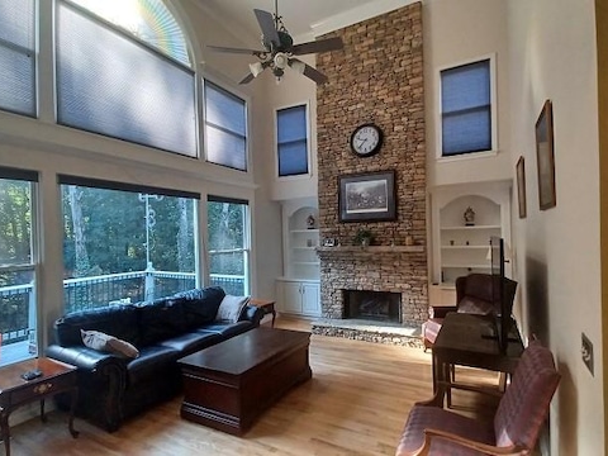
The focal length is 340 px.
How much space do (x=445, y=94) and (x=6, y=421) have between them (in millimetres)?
6207

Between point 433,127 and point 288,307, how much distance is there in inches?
170

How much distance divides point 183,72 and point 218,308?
11.4 ft

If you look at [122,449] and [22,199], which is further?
[22,199]

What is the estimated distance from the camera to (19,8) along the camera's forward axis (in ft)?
10.9

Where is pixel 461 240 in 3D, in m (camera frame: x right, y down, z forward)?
(2.66, 0.20, 5.57)

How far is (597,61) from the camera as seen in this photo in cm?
107

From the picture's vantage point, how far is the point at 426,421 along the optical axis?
203 centimetres

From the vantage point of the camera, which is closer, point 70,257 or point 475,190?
point 70,257

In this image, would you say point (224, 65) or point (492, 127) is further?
point (224, 65)

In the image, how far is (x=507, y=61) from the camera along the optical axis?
4.70m

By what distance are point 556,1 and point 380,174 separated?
13.1 feet

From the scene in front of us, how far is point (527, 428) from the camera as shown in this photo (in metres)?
1.56

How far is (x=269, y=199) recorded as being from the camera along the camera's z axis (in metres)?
6.91

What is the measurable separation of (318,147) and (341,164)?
58 cm

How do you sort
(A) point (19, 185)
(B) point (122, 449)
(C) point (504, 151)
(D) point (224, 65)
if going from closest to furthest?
(B) point (122, 449), (A) point (19, 185), (C) point (504, 151), (D) point (224, 65)

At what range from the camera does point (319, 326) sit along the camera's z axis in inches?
225

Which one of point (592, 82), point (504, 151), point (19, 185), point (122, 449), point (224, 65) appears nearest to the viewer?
point (592, 82)

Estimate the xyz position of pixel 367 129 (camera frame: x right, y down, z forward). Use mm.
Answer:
(1114, -1695, 5793)

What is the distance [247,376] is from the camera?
288 cm

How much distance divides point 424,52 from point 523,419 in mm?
5405

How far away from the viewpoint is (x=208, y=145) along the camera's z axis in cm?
552

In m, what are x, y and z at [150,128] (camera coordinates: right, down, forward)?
(-2.02, -1.31, 4.56)
